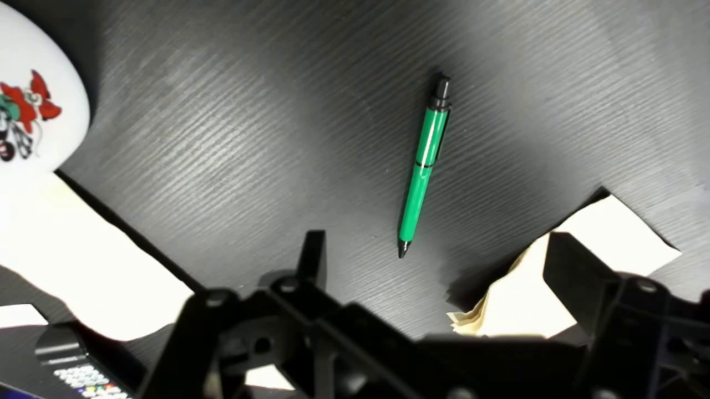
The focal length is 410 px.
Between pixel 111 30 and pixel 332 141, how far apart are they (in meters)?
0.127

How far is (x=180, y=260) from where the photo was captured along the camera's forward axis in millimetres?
315

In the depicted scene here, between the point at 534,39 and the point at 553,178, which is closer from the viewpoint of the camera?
the point at 534,39

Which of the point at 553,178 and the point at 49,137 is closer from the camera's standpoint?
the point at 49,137

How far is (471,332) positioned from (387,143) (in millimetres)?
190

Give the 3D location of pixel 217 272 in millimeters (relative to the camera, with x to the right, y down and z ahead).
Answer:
(-111, 57, 324)

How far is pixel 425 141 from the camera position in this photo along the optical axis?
0.245 m

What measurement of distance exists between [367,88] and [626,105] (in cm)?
15.3

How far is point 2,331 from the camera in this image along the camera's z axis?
1.210 ft

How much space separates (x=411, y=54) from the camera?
0.714 feet

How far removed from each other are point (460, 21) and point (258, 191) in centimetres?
16.0

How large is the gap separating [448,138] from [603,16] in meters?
0.099

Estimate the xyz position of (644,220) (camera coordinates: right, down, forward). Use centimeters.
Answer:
(20.9, 1.5, 29.7)

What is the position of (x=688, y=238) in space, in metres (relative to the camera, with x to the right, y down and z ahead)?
(0.252, 0.028, 0.310)

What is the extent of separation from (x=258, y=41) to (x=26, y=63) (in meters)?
0.103

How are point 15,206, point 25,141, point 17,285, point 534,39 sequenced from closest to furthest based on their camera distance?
point 25,141, point 534,39, point 15,206, point 17,285

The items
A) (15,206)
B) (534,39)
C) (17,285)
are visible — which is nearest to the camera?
(534,39)

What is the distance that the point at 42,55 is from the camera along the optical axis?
19.2cm

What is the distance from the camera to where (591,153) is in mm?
260

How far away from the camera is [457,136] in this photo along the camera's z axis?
0.250 meters

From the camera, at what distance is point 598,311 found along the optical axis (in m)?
0.127

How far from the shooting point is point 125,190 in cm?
27.1

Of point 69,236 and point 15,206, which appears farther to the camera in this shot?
point 69,236
